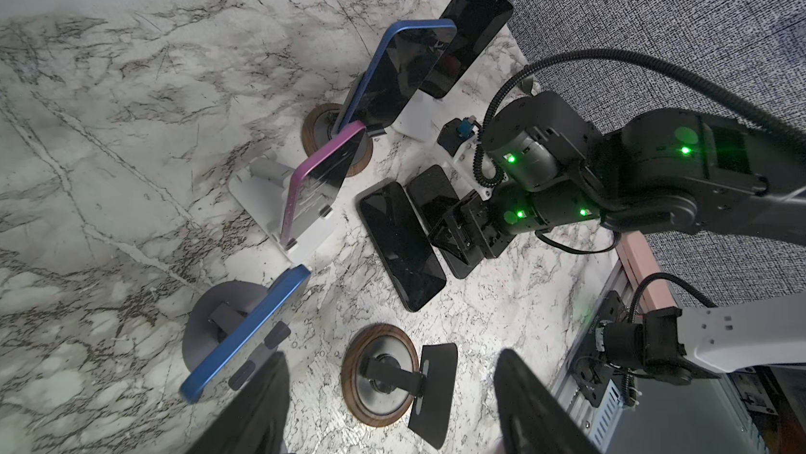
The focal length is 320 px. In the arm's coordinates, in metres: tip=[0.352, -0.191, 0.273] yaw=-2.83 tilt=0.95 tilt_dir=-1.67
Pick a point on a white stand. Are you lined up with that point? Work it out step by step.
White stand: pixel (257, 183)
Spot straight below the gripper: (252, 337)
Error right in the picture ≈ -0.016 m
Error up in the picture ≈ 0.139 m
Picture right, in the arm's axes = (cos(yaw), sin(yaw)) = (cos(-2.83), sin(-2.83)) = (-0.952, -0.307)
Picture up, in the arm's axes = (-sin(yaw), cos(yaw)) = (0.307, -0.952)
Move = error right × picture right + error up × picture up = -0.016 × (-0.952, -0.307) + 0.139 × (0.307, -0.952) = (0.058, -0.127) m
Target = tip + move = (0.352, -0.191) + (0.058, -0.127) = (0.410, -0.318) m
Distance to move = √(0.058² + (-0.127)²) = 0.140 m
Lined up (within 0.02 m)? 0.140 ≥ 0.02, so no
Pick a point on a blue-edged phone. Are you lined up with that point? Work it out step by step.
Blue-edged phone: pixel (414, 42)
Spot straight below the gripper: (252, 337)
Error right in the picture ≈ 0.067 m
Error up in the picture ≈ 0.208 m
Picture right, in the arm's axes = (cos(yaw), sin(yaw)) = (cos(-2.83), sin(-2.83)) = (-0.952, -0.307)
Picture up, in the arm's axes = (-sin(yaw), cos(yaw)) = (0.307, -0.952)
Move = error right × picture right + error up × picture up = 0.067 × (-0.952, -0.307) + 0.208 × (0.307, -0.952) = (0.000, -0.219) m
Target = tip + move = (0.352, -0.191) + (0.000, -0.219) = (0.352, -0.410) m
Distance to move = √(0.000² + (-0.219)²) = 0.219 m
Lined up (within 0.02 m)? 0.219 ≥ 0.02, so no
